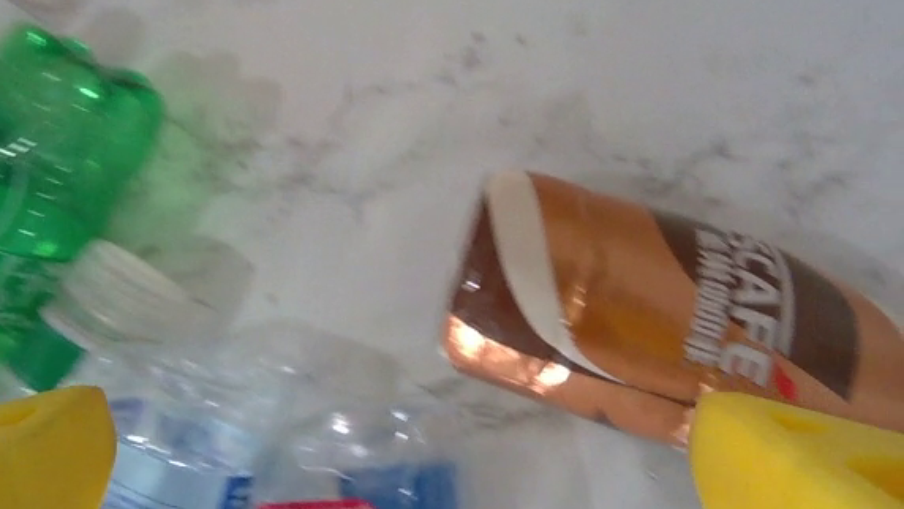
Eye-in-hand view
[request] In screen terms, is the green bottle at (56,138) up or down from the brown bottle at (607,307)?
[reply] Up.
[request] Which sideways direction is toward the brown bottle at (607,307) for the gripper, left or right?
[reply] Right.
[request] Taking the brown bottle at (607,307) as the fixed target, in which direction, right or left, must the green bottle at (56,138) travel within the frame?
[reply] Right.
